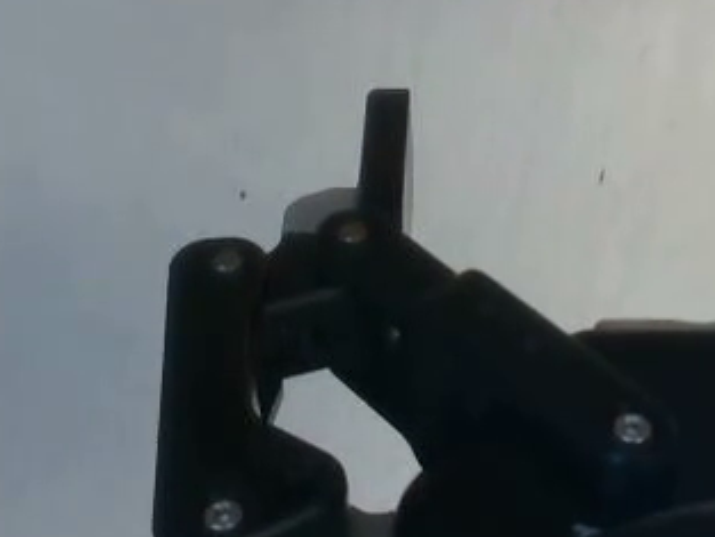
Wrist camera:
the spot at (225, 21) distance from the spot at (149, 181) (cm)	6
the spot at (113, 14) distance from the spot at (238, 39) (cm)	4
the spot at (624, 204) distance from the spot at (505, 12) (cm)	7
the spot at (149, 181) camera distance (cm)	46
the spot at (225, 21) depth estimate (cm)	43
